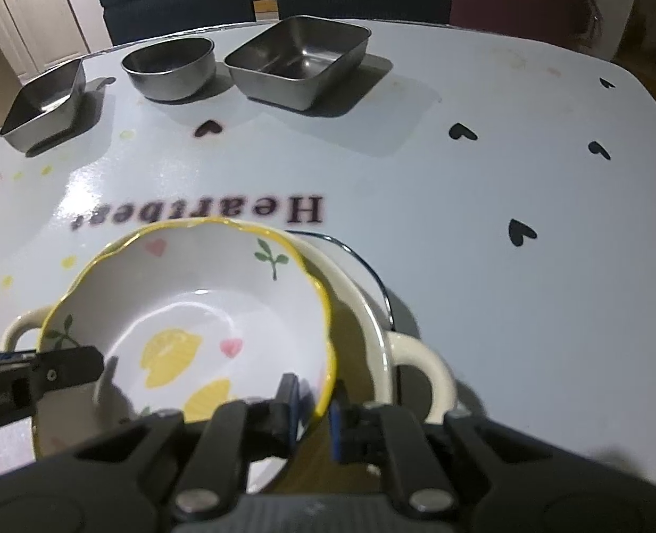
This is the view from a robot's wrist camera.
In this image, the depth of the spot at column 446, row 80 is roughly 0.384 meters.
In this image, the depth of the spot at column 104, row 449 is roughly 0.066 meters.
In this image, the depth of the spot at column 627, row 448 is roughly 0.188 meters.
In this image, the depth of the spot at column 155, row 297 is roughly 0.184 meters.
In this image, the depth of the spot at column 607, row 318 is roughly 0.238 meters.
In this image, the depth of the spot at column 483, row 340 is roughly 0.235 meters.
